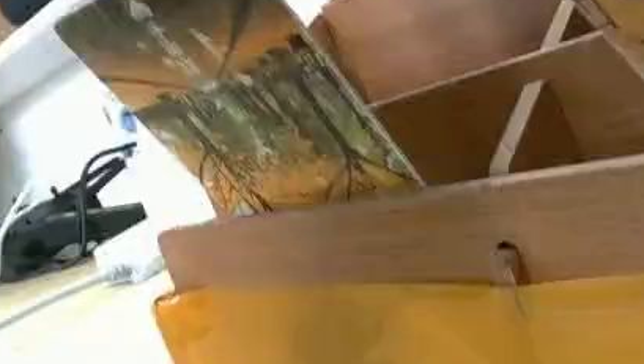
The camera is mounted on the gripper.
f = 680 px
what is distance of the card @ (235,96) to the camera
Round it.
11 cm
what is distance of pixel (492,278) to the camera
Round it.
10 cm
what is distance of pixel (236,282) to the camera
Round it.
14 cm
